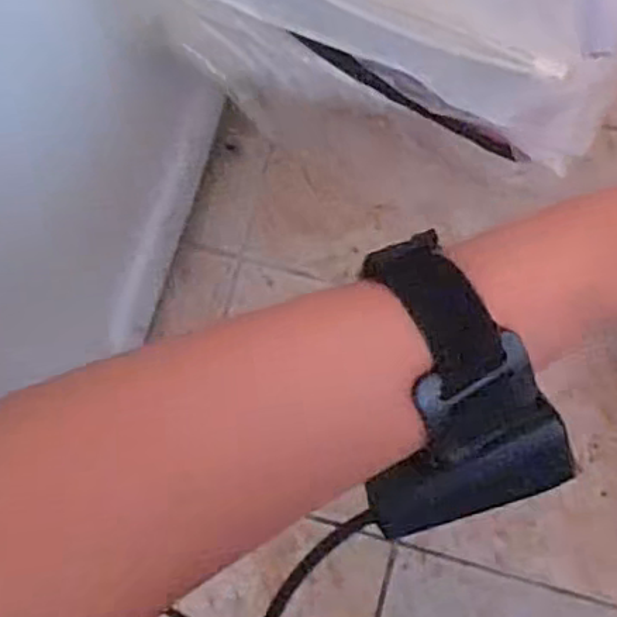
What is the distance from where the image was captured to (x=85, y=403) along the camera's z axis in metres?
0.228

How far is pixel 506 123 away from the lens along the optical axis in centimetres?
32.2

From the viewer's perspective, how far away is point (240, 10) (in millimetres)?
338

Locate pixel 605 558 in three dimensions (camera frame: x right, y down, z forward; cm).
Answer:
(18.8, 15.6, 52.0)

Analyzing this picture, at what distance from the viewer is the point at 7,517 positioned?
21.1cm

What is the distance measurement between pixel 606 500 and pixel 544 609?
78mm

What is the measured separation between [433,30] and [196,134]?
0.926 ft

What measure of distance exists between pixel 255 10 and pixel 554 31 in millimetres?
128

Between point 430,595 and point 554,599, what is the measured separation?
7.8 centimetres

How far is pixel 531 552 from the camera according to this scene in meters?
0.527

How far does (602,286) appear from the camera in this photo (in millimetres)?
228

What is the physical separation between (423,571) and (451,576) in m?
0.018

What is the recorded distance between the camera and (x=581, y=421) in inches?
20.38

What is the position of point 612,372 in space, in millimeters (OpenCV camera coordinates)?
(195, 41, 514)

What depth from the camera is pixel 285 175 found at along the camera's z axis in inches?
21.61

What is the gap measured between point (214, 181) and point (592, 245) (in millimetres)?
367

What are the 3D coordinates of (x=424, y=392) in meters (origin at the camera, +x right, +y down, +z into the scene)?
(0.032, 0.022, 0.226)

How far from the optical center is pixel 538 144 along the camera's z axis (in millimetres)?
329
